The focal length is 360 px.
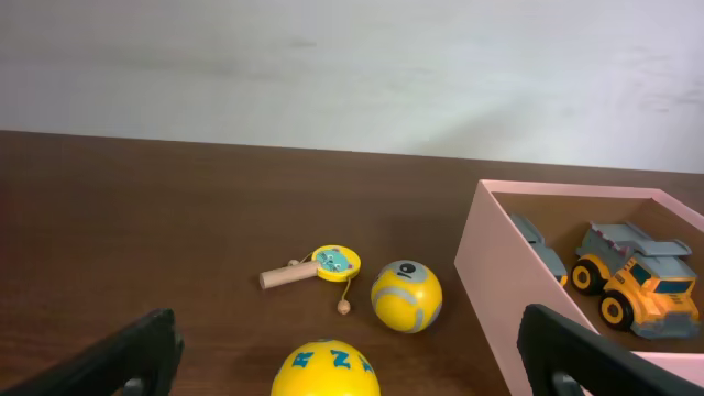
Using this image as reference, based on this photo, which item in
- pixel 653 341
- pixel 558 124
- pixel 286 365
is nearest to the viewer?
pixel 286 365

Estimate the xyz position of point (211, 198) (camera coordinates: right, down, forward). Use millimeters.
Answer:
(-179, -1, 452)

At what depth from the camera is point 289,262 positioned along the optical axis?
0.353 meters

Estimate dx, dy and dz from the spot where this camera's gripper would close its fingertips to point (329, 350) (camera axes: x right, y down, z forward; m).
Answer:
(-0.013, 0.055, 0.113)

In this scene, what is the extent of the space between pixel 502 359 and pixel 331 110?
43.5cm

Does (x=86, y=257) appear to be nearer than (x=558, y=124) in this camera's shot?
Yes

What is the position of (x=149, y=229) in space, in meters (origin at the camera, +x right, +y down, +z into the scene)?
(-0.223, 0.033, 0.387)

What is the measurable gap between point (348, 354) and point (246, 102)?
0.467 m

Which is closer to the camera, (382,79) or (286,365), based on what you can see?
(286,365)

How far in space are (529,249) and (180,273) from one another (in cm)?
30.3

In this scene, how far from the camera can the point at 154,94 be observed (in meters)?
0.554

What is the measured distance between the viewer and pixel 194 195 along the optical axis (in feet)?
1.488

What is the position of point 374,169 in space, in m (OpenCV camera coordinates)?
(0.034, -0.046, 0.565)

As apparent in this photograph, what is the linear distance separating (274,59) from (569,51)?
0.462 m

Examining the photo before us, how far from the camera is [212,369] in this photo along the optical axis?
0.849 ft

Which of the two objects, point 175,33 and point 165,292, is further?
point 175,33

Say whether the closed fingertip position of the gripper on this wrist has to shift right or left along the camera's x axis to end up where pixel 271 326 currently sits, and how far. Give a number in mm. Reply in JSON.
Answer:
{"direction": "left", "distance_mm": 67}

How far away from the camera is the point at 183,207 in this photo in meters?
0.430

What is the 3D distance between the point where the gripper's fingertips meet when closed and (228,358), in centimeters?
21.4

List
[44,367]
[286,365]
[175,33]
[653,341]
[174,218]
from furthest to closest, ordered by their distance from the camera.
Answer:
[175,33], [174,218], [653,341], [44,367], [286,365]

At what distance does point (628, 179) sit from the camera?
0.625 metres

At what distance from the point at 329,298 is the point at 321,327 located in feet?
0.106

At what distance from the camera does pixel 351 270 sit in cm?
35.1

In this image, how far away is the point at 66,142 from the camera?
549 mm

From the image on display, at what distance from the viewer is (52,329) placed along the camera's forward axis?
274 millimetres

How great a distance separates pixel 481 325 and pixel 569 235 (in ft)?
0.454

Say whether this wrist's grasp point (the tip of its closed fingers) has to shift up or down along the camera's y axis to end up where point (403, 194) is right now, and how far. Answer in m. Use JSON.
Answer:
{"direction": "up", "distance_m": 0.040}
